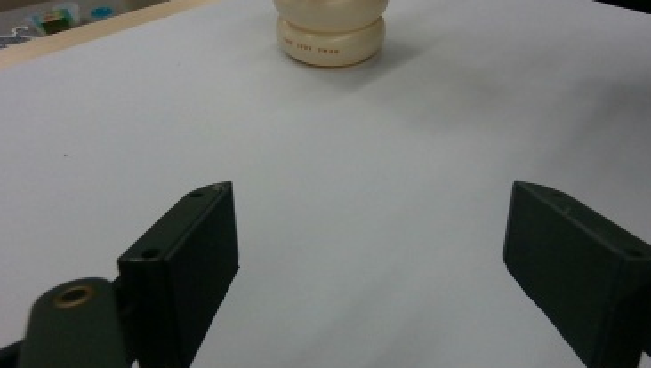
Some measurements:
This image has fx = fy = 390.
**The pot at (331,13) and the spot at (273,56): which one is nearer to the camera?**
The pot at (331,13).

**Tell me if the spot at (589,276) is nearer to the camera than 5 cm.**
No.

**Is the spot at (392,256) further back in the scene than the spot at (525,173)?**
No.

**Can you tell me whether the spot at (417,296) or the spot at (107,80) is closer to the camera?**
The spot at (417,296).

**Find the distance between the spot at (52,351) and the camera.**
5.2 cm.

